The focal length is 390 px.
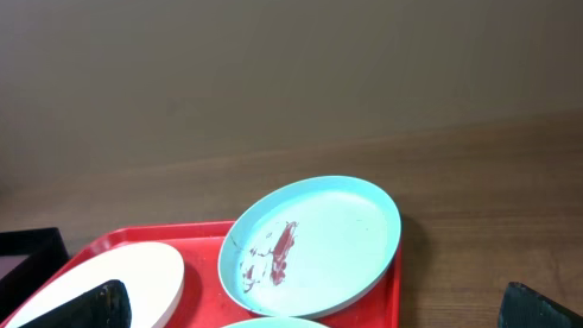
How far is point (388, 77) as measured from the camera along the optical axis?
566 mm

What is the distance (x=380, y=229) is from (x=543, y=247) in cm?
14.1

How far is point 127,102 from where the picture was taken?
2.363 feet

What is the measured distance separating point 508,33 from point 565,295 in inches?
14.15

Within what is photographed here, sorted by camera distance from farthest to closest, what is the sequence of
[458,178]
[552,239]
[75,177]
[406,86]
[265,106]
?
[75,177] → [265,106] → [406,86] → [458,178] → [552,239]

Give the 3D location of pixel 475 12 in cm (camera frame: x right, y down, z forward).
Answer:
(24.5, -20.1, 49.2)

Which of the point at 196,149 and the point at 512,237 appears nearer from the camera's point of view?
the point at 512,237

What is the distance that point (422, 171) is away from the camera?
0.483 m

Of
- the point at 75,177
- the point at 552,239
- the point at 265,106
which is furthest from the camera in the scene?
the point at 75,177

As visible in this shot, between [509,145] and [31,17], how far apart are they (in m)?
0.794

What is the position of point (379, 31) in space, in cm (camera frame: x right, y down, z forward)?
(12.6, -18.8, 53.7)

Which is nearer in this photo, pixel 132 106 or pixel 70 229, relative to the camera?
pixel 70 229

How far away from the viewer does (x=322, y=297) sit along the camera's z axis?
0.333 metres

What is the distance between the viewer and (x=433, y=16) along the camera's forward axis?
1.665 feet

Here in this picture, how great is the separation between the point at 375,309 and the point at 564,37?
0.437 meters

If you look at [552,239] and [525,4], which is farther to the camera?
[525,4]

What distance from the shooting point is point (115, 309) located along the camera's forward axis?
0.092m

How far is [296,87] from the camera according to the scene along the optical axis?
61.5cm

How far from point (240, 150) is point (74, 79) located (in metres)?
0.335

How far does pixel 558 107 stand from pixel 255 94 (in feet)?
1.493

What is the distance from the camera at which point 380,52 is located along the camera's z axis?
551mm

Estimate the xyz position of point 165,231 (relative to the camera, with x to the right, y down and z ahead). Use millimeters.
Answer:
(-161, 86, 507)

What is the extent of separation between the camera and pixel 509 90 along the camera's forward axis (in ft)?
1.730
